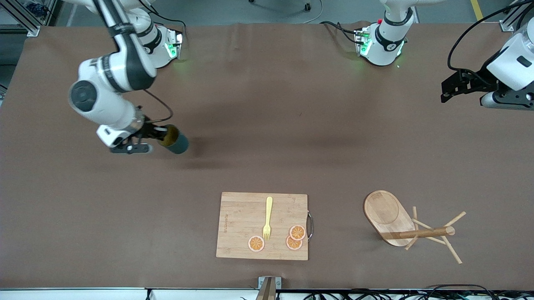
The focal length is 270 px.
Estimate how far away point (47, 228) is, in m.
1.037
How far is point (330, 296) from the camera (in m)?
0.955
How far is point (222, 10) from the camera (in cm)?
248.2
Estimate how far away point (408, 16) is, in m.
1.034
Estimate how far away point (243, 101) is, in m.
1.224
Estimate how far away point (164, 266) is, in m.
0.991
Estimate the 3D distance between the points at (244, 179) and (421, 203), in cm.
68.5
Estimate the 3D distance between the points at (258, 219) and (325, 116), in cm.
52.4
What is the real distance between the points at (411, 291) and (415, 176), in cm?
41.5
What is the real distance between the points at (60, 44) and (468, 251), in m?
1.980
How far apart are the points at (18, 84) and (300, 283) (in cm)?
150.5
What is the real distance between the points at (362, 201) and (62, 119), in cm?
131.9
